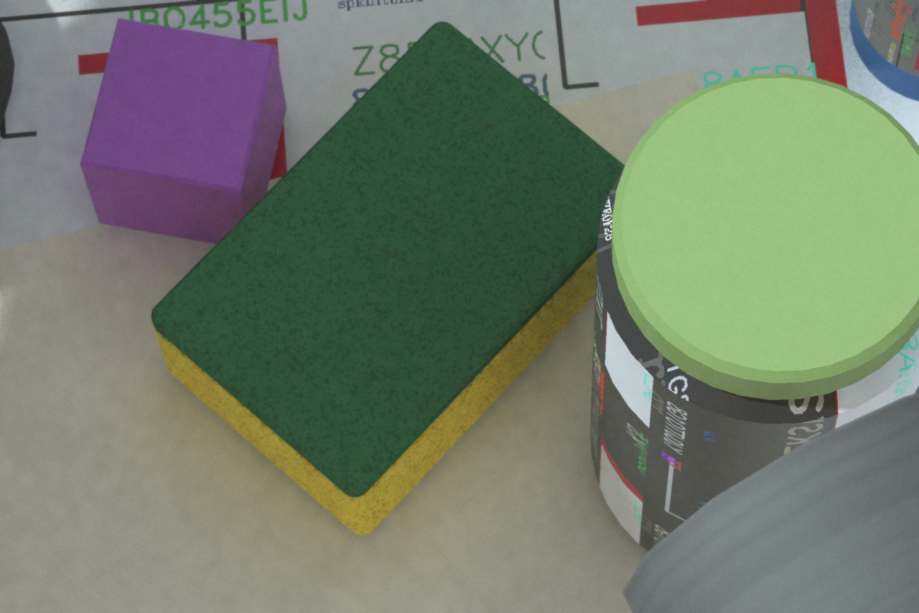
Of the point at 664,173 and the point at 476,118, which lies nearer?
the point at 664,173

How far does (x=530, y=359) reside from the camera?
90.0 cm

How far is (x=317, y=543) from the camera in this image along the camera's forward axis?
0.888 metres

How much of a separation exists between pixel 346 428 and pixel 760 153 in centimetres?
15.1

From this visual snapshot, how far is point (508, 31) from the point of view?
93.8 cm

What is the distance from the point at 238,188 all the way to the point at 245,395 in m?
0.055

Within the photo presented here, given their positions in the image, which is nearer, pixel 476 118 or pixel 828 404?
pixel 828 404

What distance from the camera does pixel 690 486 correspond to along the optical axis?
2.661ft

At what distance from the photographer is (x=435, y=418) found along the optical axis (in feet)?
2.829

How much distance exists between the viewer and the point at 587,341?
2.971ft

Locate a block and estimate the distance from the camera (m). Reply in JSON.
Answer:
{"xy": [182, 130], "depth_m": 0.884}

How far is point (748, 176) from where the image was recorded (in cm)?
75.5

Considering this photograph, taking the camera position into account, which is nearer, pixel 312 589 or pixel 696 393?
pixel 696 393

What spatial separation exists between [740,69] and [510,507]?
0.449ft

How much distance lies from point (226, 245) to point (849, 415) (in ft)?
0.617

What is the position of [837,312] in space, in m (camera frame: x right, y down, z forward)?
(0.081, 0.001, 0.743)

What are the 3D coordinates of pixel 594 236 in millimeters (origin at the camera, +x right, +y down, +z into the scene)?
(34, -18, 874)

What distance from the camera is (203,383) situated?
0.881 metres
